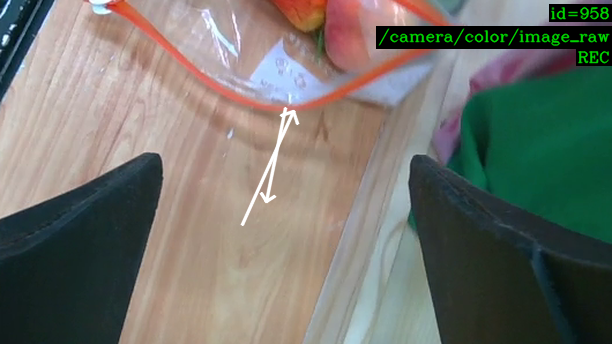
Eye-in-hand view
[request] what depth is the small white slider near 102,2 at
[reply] 27.2cm from the camera.
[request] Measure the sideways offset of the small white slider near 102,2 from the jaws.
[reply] Around 11.6cm left.
